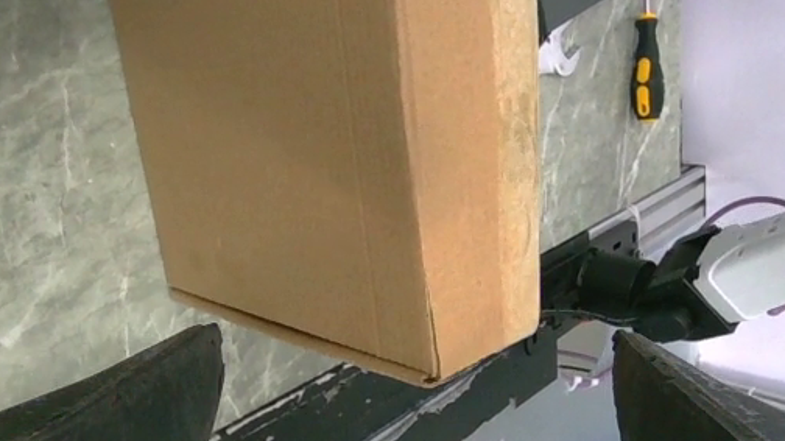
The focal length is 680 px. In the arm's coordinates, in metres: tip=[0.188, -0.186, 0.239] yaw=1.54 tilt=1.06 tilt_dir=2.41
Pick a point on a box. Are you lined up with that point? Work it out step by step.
Box: pixel (321, 5)
Going straight down, the gripper lands at: (44, 246)
Offset right in the image ≈ 0.036 m
Offset up in the image ≈ 0.087 m
Image right, in the arm's axes = (cos(yaw), sin(yaw)) = (cos(1.54), sin(1.54)) = (0.031, 1.000)
Image up, in the arm's axes = (-sin(yaw), cos(yaw)) = (-1.000, 0.031)
Move = offset right × image right + offset up × image up = 0.036 × (0.031, 1.000) + 0.087 × (-1.000, 0.031) = (-0.086, 0.039) m
New position = tip + move = (0.188, -0.186) + (-0.086, 0.039) = (0.102, -0.147) m
Distance to move = √((-0.086)² + 0.039²) = 0.094 m
Lined up (within 0.02 m)? 0.094 ≥ 0.02, so no
